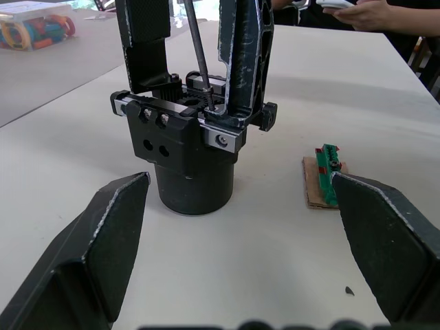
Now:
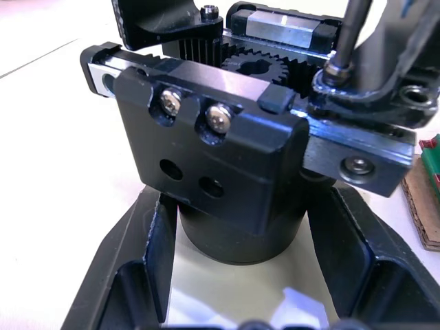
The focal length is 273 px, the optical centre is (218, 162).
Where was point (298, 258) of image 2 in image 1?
[233, 212]
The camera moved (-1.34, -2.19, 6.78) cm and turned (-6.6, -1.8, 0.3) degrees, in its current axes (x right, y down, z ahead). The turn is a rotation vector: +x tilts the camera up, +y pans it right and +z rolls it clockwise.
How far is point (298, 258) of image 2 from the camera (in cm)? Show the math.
Same point in image 1: (233, 212)
Lens distortion: small
With the camera's turn undone = (233, 212) rotated by (6.6, 1.8, -0.3) degrees = (242, 180)
Disparity in y = 180 - 258 = -78 px
Pixels from centre = 180 - 162 = 18 px
Depth = (focal length × move down - pixels from centre × move ahead) / disparity = (273 × (-2.19) - 18 × 6.78) / (-78) = (-597.87 - 122.04) / (-78) = -719.91 / (-78) = 9.2 cm
